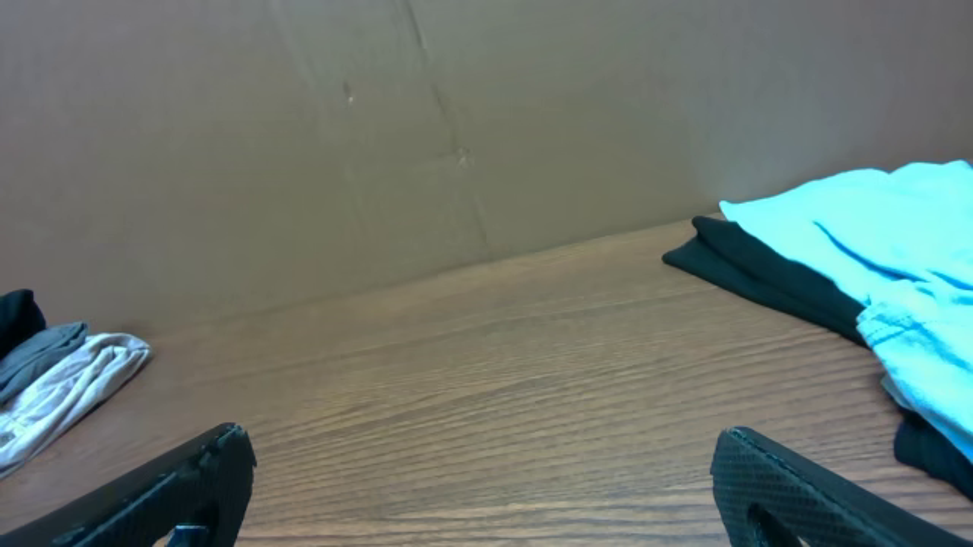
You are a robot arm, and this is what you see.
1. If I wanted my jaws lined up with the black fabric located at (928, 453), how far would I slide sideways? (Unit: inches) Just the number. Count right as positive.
9.1
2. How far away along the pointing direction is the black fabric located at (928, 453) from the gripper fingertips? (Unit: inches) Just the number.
4.8
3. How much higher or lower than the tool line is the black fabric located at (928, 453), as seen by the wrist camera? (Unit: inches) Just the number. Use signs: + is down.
4.7
